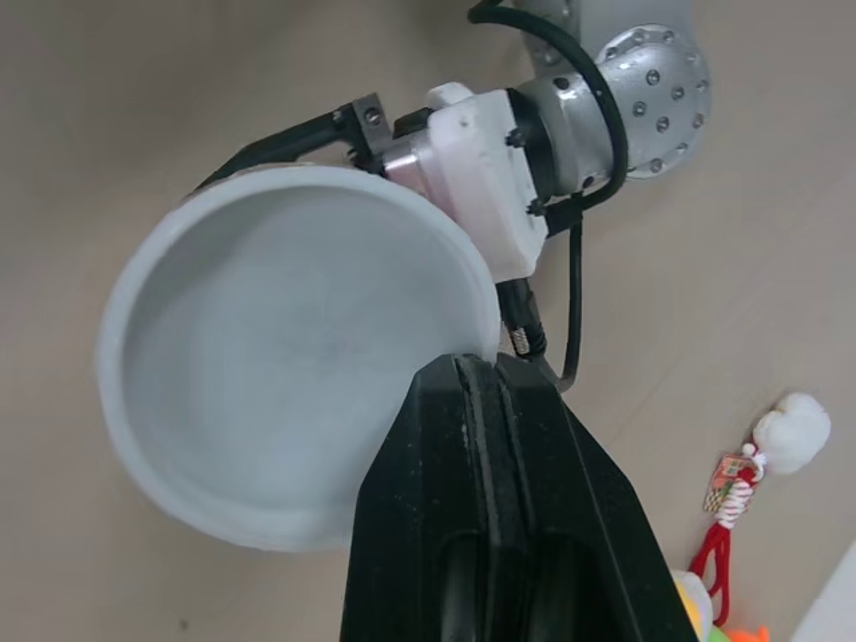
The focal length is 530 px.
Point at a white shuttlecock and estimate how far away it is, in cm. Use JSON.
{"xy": [792, 434], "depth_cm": 42.0}
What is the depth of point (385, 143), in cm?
16.1
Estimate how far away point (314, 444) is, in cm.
10.3
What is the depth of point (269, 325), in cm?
9.8
